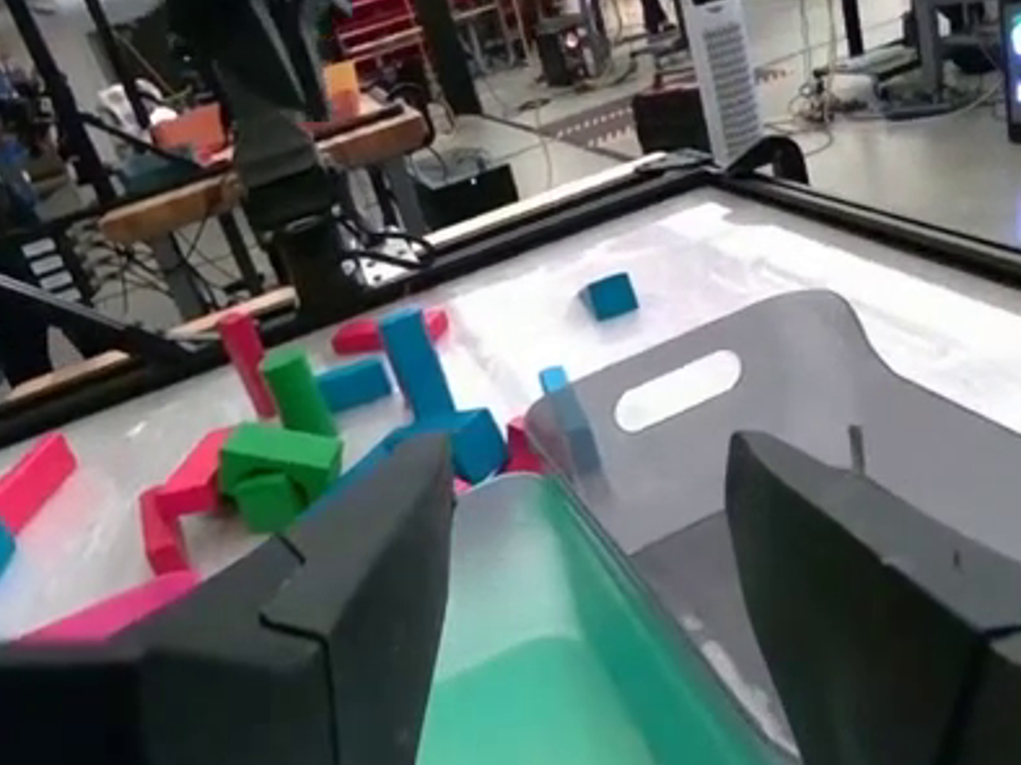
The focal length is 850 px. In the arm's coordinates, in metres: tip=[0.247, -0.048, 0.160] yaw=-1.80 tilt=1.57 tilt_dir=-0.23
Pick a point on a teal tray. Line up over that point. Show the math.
Teal tray: pixel (545, 605)
Where the gripper would land: below the picture
Error right in the picture ≈ -0.044 m
Error up in the picture ≈ 0.162 m
Picture right, in the arm's axes = (cos(yaw), sin(yaw)) = (cos(-1.80), sin(-1.80)) = (-0.227, -0.974)
Picture up, in the arm's axes = (-sin(yaw), cos(yaw)) = (0.974, -0.227)
Move = error right * picture right + error up * picture up = -0.044 * (-0.227, -0.974) + 0.162 * (0.974, -0.227) = (0.168, 0.006) m
Goal = tip + move = (0.247, -0.048) + (0.168, 0.006) = (0.415, -0.042) m
Distance to move = sqrt(0.168^2 + 0.006^2) = 0.168 m
Already lined up (within 0.02 m)? 0.168 >= 0.02, so no
